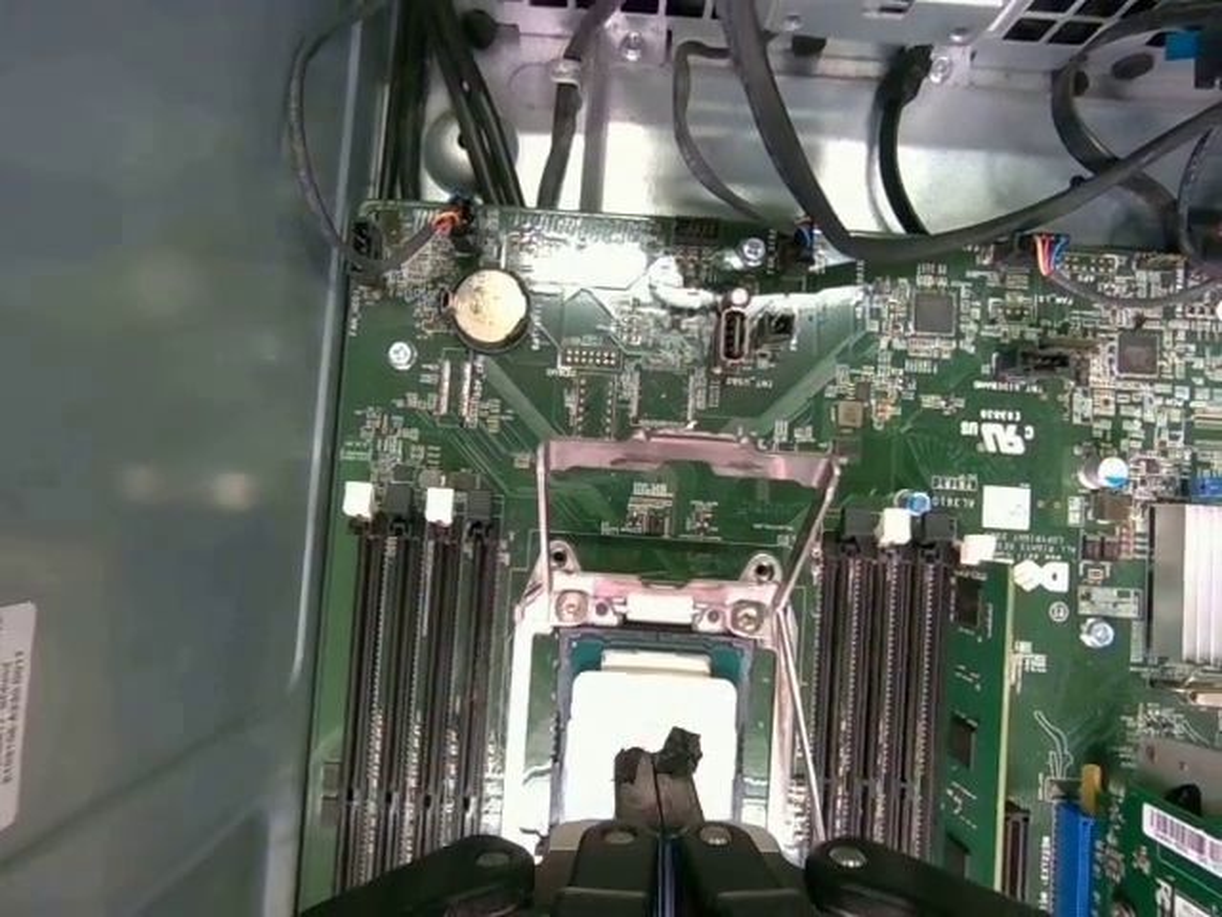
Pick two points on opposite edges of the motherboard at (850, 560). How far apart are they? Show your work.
Real span ~ 23.6 cm
Edge pixels: (327, 554), (1209, 565)
Span in the image = sqrt((1209 - 327)**2 + (565 - 554)**2) = 882 px
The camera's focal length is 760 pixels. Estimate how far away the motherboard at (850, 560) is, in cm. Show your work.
Depth = focal length * real span / span in the image = 760 * 23.6 / 882 = 20.3 cm
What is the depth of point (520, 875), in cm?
9.7
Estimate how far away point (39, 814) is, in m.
0.107
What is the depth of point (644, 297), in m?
0.211
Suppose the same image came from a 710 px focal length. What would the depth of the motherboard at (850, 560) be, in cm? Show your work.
Depth = focal length * real span / span in the image = 710 * 23.6 / 882 = 19.0 cm
